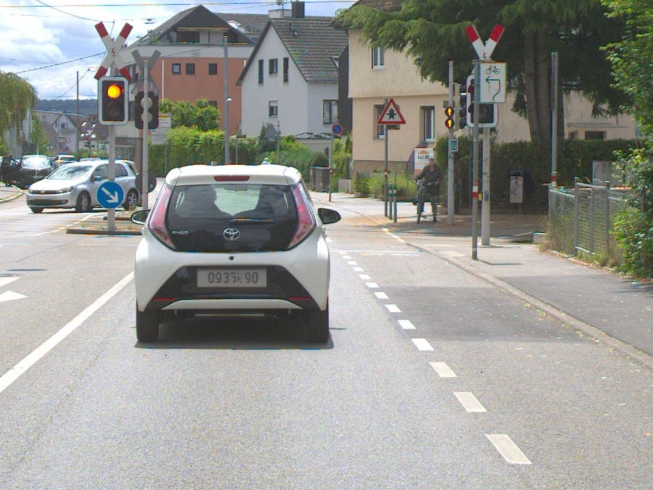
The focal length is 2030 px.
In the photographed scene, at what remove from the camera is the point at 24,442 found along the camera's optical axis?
10.9 meters

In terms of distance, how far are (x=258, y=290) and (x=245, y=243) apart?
0.39 m

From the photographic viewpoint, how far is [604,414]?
12437 mm

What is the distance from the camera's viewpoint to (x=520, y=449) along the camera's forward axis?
35.7 feet

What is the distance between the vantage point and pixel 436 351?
53.0 ft

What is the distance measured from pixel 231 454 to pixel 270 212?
6019 mm

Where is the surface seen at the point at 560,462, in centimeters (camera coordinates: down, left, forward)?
(110, -119, 1044)

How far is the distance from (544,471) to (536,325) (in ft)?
29.1

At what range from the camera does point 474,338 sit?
17.4 meters

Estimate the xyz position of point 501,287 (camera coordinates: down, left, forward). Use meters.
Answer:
(0.51, -2.12, 24.71)

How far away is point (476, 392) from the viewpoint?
13515mm

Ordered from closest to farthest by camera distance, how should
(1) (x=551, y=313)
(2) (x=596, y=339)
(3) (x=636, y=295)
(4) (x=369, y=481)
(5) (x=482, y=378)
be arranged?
(4) (x=369, y=481) → (5) (x=482, y=378) → (2) (x=596, y=339) → (1) (x=551, y=313) → (3) (x=636, y=295)

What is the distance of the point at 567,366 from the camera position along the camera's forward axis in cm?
1532

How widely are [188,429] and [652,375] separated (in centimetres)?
457

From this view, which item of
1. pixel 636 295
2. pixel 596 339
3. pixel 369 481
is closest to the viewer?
pixel 369 481

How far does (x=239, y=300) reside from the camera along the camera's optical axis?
52.5 feet

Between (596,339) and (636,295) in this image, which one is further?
(636,295)

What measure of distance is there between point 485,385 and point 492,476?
4.02m

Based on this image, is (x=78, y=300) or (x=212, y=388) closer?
(x=212, y=388)

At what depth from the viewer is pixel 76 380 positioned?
13.9m

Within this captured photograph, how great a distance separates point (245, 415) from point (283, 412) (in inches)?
9.3

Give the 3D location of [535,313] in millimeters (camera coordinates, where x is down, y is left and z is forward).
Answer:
(682, -2102, 20575)

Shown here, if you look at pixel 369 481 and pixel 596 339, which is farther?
pixel 596 339
